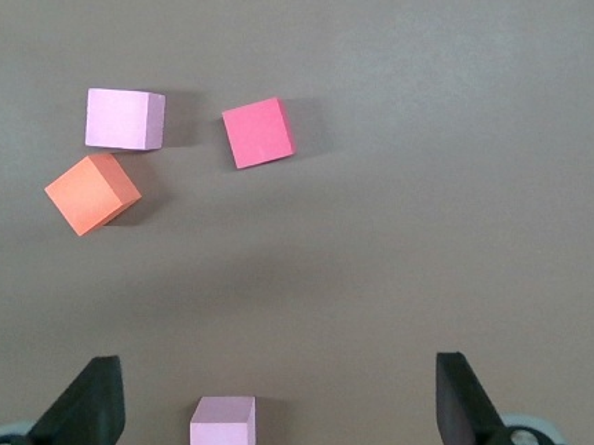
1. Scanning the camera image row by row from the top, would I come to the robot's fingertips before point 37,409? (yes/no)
yes
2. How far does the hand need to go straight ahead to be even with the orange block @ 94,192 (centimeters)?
38.7 cm
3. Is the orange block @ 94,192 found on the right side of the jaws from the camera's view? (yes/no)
no
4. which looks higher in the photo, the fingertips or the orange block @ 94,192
the orange block @ 94,192
